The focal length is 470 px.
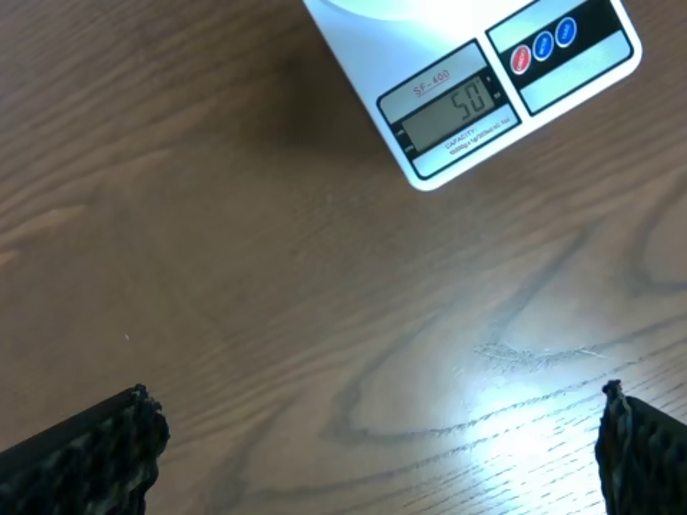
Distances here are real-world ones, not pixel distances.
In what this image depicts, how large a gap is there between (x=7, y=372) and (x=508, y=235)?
354mm

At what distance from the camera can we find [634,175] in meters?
0.262

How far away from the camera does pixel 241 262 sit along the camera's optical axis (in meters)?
0.309

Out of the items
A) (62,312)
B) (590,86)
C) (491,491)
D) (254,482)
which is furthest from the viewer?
(62,312)

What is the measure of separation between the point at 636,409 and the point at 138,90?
333 mm

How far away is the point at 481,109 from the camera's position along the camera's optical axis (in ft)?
0.856

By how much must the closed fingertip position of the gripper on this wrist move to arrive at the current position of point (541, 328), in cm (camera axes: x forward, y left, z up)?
(18.0, -11.4, -0.9)

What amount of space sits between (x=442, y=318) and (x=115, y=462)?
0.224 metres

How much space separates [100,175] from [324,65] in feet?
0.547

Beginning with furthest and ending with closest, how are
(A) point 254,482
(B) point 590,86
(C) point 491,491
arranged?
1. (A) point 254,482
2. (C) point 491,491
3. (B) point 590,86

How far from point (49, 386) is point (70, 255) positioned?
9.3 centimetres

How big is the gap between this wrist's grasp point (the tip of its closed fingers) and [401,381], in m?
0.204

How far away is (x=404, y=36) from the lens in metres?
0.260

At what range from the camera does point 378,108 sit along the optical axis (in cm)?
26.8

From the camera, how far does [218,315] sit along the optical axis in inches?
12.33

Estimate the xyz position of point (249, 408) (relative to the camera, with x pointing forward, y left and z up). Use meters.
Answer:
(0.311, 0.061, -0.099)

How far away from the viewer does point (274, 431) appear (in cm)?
30.9

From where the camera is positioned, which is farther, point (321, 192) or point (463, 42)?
point (321, 192)

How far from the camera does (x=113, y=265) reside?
1.069 ft

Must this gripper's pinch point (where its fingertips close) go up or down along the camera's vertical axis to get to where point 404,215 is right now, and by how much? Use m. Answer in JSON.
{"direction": "up", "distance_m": 0.060}

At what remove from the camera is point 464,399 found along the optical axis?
0.285 metres

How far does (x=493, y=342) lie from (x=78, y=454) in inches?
9.65

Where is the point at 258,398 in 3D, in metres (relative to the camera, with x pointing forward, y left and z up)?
(0.310, 0.055, -0.092)

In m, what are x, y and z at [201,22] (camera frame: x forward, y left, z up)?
(0.308, 0.091, 0.152)

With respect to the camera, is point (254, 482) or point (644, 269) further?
point (254, 482)

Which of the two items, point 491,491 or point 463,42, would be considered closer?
point 463,42

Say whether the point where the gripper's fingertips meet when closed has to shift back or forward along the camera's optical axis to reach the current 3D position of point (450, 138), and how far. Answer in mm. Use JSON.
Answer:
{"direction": "forward", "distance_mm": 170}
